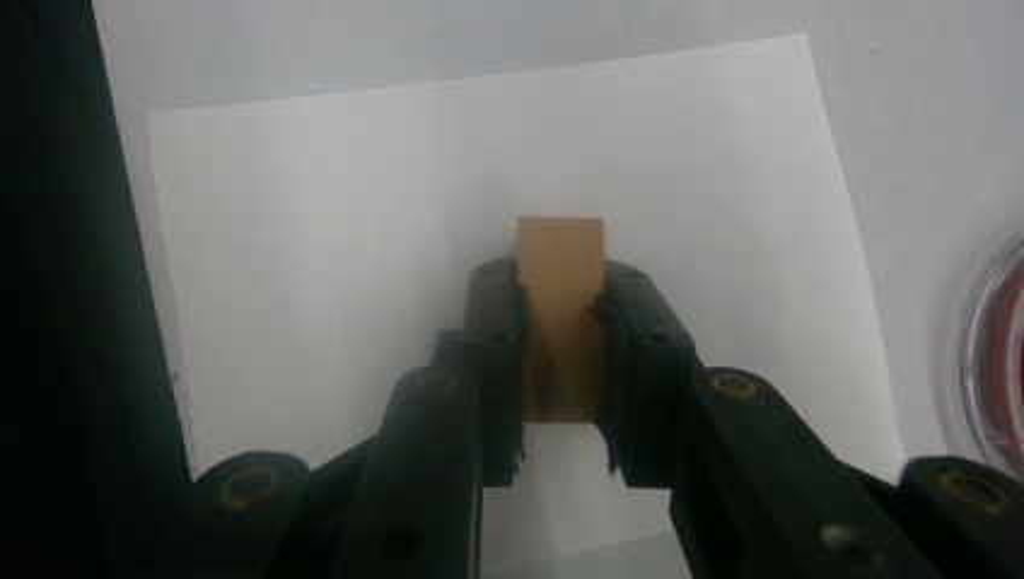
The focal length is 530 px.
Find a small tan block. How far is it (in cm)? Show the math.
Position in the image: (559, 283)
Edges: (560, 218), (560, 420)
Span in the image = 420 - 218 = 202 px
Physical span ~ 3.5 cm
Distance from the camera = focal length * physical span / span in the image = 530 * 3.5 / 202 = 9.2 cm
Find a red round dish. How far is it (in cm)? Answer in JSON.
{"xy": [996, 351], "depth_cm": 11.6}
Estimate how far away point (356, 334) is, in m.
0.11
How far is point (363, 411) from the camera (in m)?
0.11
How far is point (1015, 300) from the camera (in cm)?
11.4
